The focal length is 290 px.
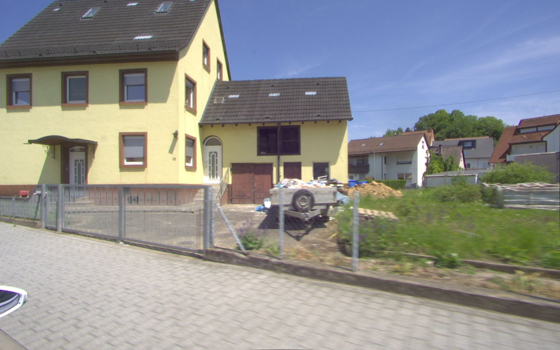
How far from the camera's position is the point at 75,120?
44.7 feet

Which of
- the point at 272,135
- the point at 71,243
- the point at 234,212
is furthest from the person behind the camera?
the point at 272,135

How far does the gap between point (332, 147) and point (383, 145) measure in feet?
130

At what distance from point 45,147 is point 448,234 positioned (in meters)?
16.9

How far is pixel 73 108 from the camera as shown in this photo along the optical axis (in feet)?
44.7

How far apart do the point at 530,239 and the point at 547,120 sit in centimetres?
6045

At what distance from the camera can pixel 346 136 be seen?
15.0 meters

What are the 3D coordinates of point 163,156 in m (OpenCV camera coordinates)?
(-5.36, -1.06, 13.16)

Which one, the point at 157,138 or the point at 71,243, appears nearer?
the point at 71,243

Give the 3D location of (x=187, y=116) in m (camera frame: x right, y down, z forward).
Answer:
(-4.50, -2.96, 13.87)

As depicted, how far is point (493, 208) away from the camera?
28.4 feet

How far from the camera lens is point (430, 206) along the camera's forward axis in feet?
29.7

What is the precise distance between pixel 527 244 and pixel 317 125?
11.6 metres

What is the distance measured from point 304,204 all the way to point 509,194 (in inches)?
235

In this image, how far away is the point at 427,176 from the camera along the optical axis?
4874 centimetres

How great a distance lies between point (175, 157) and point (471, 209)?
11518 millimetres

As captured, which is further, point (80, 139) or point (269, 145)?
point (269, 145)

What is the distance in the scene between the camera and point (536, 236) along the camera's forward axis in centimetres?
428

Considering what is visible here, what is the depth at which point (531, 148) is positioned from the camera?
46814mm

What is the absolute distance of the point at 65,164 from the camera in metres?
13.7

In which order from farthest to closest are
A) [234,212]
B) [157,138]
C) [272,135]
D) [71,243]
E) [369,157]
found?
[369,157] → [272,135] → [157,138] → [234,212] → [71,243]

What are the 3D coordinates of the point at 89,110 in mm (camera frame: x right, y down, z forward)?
(-9055, -3171, 13553)
